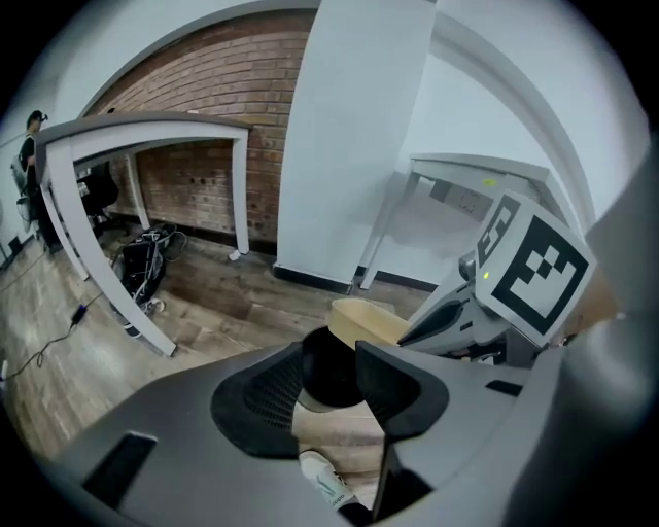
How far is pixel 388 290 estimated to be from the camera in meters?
0.993

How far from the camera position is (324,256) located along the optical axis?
0.762 metres

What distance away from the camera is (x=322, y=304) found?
2.629 ft

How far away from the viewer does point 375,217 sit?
62.0cm

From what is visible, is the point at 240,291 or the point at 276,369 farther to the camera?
the point at 240,291

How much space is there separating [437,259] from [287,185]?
3.234ft

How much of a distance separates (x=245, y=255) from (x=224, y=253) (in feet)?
0.478

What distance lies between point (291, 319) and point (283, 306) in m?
0.084

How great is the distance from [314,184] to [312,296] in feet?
1.804

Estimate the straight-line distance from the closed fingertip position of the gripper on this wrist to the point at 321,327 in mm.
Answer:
339

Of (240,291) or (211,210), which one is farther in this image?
(211,210)

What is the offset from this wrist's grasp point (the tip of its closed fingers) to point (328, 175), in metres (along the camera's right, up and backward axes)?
(-0.004, 0.393, -0.429)

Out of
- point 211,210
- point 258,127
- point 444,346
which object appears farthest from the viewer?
point 211,210

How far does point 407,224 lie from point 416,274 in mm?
390

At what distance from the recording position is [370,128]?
16.62 inches

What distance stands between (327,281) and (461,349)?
0.751 m

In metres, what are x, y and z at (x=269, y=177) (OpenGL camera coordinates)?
(-0.308, 0.463, -0.727)

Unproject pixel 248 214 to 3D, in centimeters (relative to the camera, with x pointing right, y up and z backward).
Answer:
(-48.1, 30.9, -86.2)

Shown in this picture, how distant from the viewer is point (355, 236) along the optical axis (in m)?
0.680

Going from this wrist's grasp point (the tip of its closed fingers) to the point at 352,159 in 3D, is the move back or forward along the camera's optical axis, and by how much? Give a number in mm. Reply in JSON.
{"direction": "forward", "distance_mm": 384}

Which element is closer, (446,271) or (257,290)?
(257,290)

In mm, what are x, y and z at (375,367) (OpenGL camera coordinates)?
(26, -57, -75)

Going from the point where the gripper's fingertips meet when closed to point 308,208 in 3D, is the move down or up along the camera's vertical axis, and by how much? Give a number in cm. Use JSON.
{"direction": "up", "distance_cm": 29.1}

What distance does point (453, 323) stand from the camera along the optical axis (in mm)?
109

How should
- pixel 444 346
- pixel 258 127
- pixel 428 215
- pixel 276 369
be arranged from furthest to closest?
pixel 428 215 → pixel 258 127 → pixel 444 346 → pixel 276 369

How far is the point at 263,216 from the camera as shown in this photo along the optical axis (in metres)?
0.869

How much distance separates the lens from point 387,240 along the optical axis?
74.5 centimetres
